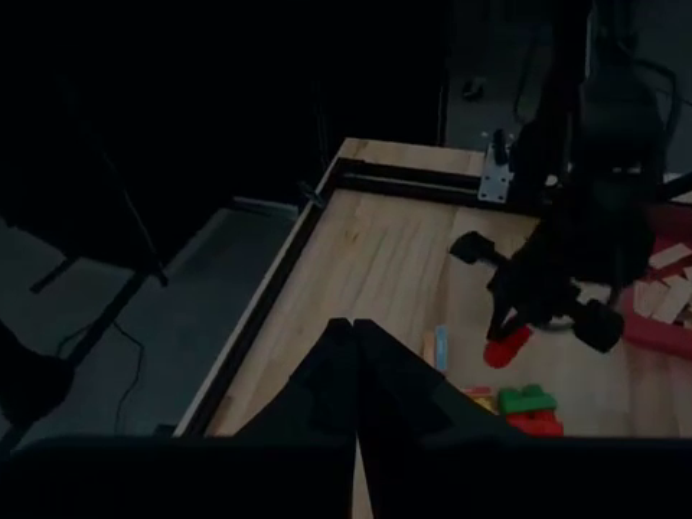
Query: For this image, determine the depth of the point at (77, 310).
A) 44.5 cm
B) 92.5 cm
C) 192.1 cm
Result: C)
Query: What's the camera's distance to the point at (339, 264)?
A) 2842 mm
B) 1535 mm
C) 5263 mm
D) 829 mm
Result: D)
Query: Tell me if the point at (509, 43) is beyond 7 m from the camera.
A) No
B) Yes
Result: A)
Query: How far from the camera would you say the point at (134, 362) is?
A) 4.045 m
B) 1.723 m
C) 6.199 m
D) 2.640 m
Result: B)
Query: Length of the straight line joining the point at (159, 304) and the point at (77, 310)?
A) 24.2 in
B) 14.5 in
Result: B)
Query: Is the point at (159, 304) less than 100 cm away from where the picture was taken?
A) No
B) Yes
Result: A)
